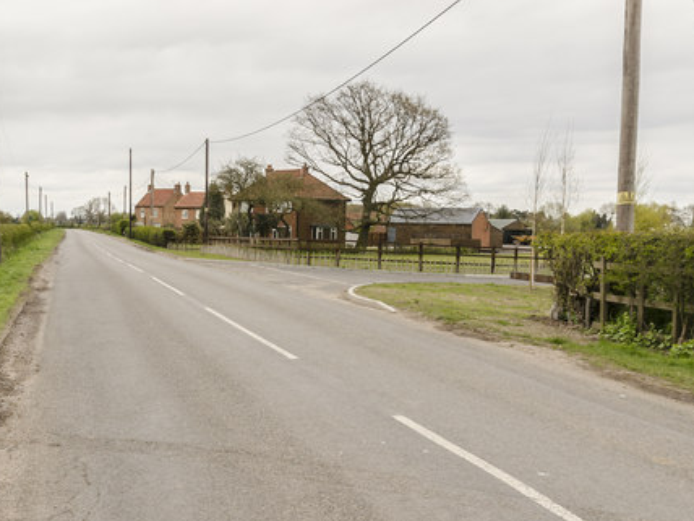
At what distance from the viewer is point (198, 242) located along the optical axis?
2168 inches

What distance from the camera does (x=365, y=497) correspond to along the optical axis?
416cm

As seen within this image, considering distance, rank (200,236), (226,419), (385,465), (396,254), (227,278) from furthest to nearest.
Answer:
(200,236), (396,254), (227,278), (226,419), (385,465)

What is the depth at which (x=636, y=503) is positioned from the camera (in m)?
4.25

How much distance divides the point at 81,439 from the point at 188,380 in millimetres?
2160

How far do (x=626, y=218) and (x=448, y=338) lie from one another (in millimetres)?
3803

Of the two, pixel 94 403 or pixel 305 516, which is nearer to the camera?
pixel 305 516

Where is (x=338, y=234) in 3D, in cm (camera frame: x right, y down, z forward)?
(-113, -296, 6769)

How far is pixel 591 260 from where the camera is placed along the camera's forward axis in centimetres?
1145

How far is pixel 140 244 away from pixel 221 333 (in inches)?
2261

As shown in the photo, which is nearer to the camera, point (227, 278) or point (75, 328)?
point (75, 328)

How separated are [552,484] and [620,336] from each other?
678 centimetres

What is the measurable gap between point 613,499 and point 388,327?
25.0ft

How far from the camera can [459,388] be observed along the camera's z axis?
722 cm

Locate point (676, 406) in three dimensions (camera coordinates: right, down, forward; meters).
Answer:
(3.68, 1.64, 6.88)

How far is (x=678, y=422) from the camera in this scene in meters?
6.22

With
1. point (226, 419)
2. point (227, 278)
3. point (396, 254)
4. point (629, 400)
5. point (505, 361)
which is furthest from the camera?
point (396, 254)

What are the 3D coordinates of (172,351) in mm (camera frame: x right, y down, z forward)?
(-2738, 1425, 9027)

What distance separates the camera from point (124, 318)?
1208 cm

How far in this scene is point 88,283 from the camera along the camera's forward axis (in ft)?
63.6

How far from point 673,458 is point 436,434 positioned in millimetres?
1950

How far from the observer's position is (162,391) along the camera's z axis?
6800 mm

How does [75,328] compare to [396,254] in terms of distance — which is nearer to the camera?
[75,328]
